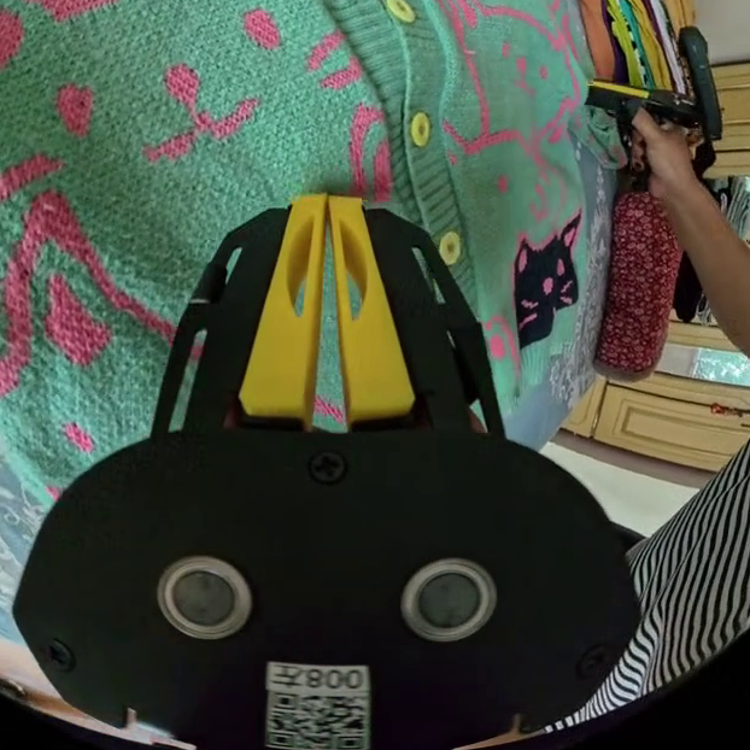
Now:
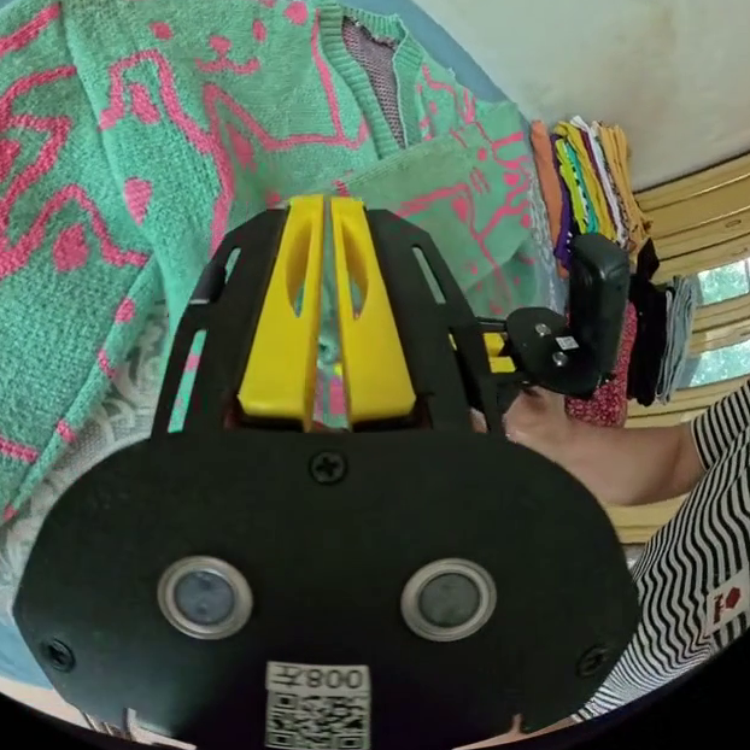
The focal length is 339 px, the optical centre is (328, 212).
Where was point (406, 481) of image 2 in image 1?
on the gripper
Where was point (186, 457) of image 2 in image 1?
on the gripper
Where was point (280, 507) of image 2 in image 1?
on the gripper
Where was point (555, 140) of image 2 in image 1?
out of view
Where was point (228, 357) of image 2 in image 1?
on the gripper
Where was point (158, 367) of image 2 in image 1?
out of view
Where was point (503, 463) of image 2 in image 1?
on the gripper
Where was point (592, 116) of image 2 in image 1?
out of view
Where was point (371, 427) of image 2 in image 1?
on the gripper
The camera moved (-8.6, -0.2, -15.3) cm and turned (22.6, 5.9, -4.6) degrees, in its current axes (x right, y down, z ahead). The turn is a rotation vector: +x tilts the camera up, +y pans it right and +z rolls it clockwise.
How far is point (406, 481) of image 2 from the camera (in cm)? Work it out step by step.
In image 1: it moves with the camera, so can't triangulate
Depth by eye: about 4.5 cm
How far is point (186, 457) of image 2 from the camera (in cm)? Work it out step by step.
In image 1: it moves with the camera, so can't triangulate
Depth by eye: about 4.7 cm
